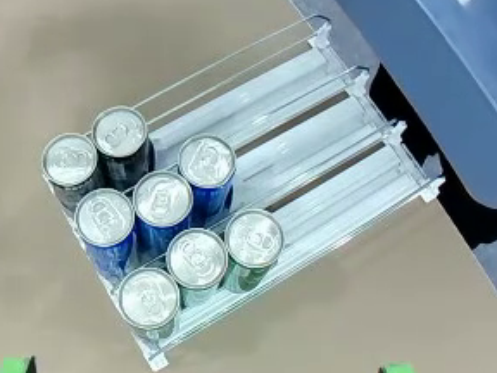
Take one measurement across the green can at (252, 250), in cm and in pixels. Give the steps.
True size ≈ 4.4 cm
Edges: (228, 250), (279, 252)
Size in pixels = √((279 − 228)² + (252 − 250)²) = 51 px
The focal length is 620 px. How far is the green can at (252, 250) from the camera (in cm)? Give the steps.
Distance from the camera = focal length × true size / size in pixels = 620 × 4.4 / 51 = 53.5 cm
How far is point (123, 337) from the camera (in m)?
0.634
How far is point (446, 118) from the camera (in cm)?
45.8
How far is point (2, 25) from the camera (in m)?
0.749
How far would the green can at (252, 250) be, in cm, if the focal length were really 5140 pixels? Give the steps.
Distance from the camera = focal length × true size / size in pixels = 5140 × 4.4 / 51 = 443.5 cm
